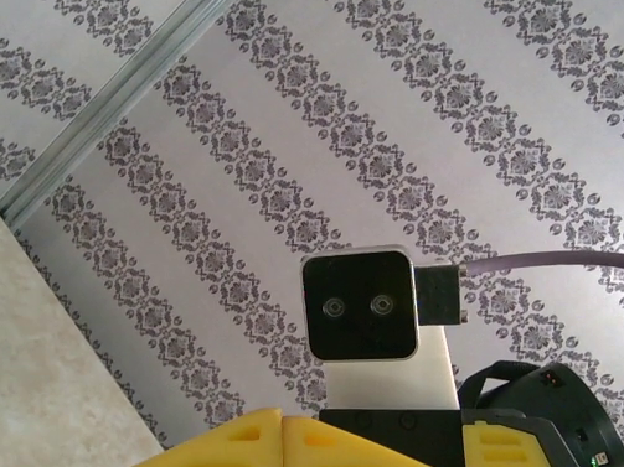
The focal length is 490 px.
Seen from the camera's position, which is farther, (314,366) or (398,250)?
(314,366)

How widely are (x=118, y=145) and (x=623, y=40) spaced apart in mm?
704

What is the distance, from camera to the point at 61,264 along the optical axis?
0.77 metres

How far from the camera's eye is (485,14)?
665mm

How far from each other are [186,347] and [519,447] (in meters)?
0.64

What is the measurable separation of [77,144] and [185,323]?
332 mm

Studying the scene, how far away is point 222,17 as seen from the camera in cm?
73.8

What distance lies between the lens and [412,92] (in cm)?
67.8

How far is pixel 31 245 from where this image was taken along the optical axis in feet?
2.55

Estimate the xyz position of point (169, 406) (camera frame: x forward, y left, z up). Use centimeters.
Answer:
(71.2, 21.6, -26.3)

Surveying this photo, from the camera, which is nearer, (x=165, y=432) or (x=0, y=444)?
(x=0, y=444)

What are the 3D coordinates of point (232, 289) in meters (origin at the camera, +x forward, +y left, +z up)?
(0.710, 0.117, -0.082)

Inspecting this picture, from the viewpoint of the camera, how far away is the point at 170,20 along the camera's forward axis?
724 millimetres

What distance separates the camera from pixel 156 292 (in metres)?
0.73

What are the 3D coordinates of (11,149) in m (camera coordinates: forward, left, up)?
(0.702, 0.447, 0.126)

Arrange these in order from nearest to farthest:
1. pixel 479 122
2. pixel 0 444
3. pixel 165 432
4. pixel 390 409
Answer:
pixel 390 409
pixel 0 444
pixel 479 122
pixel 165 432

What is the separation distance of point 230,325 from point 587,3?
24.71 inches

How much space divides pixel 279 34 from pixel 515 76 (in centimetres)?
32.7

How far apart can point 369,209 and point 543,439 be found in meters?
0.55

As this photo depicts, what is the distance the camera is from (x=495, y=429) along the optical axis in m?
0.15

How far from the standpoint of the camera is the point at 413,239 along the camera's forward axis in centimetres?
66.7

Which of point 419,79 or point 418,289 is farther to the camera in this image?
point 419,79

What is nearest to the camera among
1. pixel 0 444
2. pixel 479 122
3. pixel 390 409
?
pixel 390 409
